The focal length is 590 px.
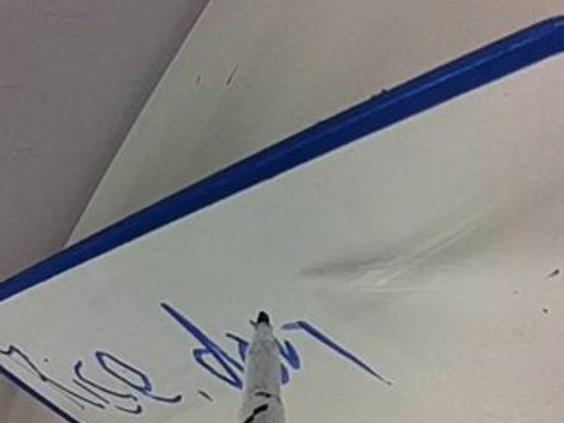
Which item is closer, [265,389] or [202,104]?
[265,389]

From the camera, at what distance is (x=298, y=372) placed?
0.20m

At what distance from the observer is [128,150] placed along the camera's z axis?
70.3cm

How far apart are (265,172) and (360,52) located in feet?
1.27

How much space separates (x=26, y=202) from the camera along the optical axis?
2.207 feet

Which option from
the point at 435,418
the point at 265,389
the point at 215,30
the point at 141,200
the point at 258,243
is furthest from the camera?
the point at 215,30

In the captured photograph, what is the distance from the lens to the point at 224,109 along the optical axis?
0.60 meters

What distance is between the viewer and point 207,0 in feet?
2.49

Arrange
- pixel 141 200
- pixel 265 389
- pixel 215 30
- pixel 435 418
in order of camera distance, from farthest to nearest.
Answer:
1. pixel 215 30
2. pixel 141 200
3. pixel 435 418
4. pixel 265 389

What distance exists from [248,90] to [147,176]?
15.1 centimetres

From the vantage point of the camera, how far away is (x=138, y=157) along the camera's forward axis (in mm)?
677

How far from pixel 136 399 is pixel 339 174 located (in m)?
0.17

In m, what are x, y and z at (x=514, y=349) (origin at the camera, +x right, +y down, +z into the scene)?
(0.068, 0.040, 0.162)

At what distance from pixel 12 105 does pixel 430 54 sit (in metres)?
0.47

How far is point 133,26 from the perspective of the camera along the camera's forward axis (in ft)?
2.31

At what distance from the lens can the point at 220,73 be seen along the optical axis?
2.099 ft

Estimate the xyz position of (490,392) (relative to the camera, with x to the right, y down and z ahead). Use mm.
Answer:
(69, 59, 181)

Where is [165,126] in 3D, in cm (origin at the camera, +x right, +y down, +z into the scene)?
(-13.3, -9.8, 66.6)

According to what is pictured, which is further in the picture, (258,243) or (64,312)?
(64,312)

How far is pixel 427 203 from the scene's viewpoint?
0.433ft

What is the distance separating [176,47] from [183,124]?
162 mm

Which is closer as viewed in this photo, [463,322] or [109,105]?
[463,322]

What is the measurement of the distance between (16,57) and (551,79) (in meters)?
0.66
